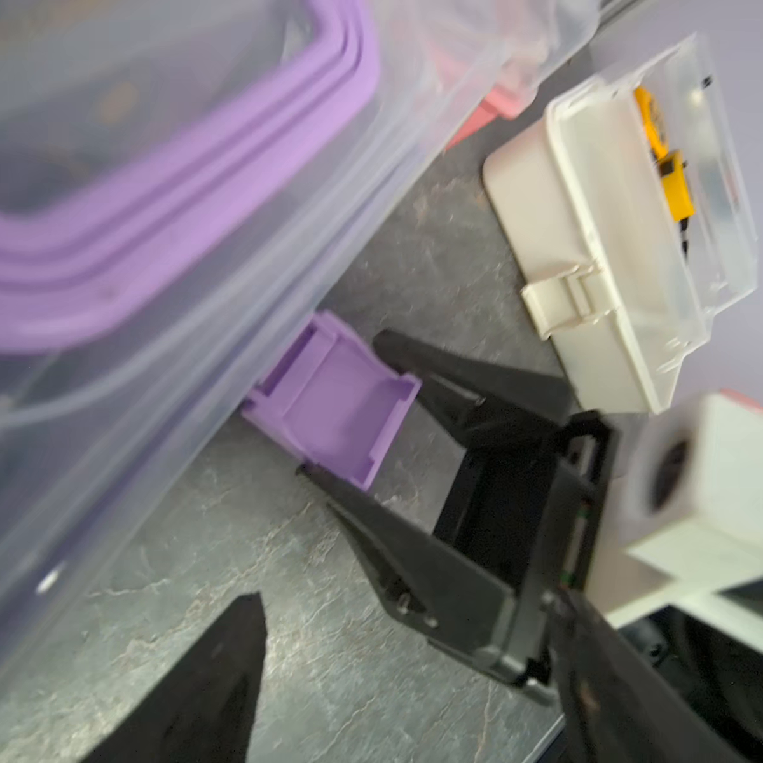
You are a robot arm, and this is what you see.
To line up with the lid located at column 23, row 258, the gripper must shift left.
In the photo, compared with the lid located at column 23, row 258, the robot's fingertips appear lower.
